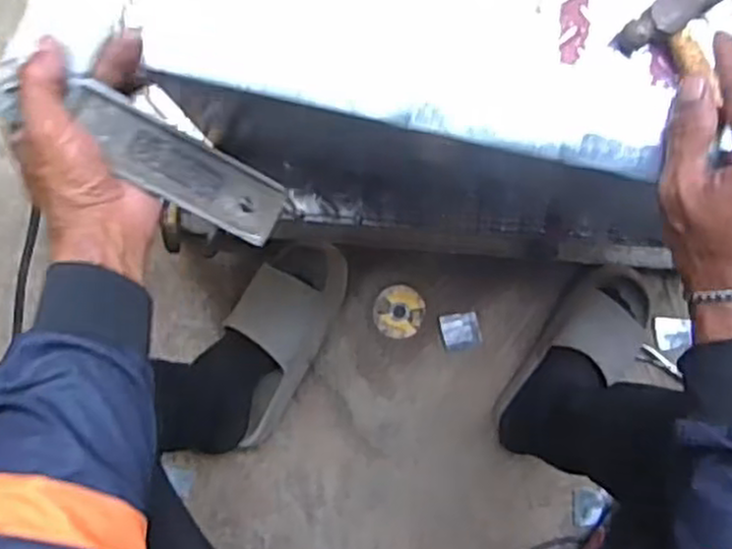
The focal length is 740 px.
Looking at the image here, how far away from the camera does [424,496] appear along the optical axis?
0.97 metres

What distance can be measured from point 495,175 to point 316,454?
1.576 ft

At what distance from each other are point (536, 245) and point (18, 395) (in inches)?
28.51

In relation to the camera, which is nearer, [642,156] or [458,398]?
[642,156]

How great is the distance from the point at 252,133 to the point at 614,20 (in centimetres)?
34.4

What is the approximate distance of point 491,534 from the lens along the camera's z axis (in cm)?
96.9

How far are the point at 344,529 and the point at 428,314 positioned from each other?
1.002ft

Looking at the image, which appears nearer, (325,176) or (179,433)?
(325,176)

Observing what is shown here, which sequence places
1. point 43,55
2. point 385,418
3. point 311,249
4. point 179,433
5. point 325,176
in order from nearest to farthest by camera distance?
point 43,55, point 325,176, point 179,433, point 311,249, point 385,418

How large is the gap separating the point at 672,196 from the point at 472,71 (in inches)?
12.81

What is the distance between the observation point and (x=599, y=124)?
66.3 cm

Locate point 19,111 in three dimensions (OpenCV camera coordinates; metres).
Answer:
(-0.209, -0.098, 0.466)

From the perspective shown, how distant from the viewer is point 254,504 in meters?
0.96

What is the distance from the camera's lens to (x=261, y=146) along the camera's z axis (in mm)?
664

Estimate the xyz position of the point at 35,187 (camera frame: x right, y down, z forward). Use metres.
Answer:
(-0.197, -0.051, 0.458)

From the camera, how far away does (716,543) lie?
0.38 metres

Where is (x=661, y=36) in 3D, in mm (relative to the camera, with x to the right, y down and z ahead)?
(260, -209, 654)

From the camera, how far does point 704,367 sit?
40.1 centimetres

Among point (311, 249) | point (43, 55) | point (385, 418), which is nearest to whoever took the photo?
point (43, 55)

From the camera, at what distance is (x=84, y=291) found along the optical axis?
0.45m

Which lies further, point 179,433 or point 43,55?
point 179,433

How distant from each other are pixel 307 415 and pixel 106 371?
566mm

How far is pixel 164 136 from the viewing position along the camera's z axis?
1.632ft
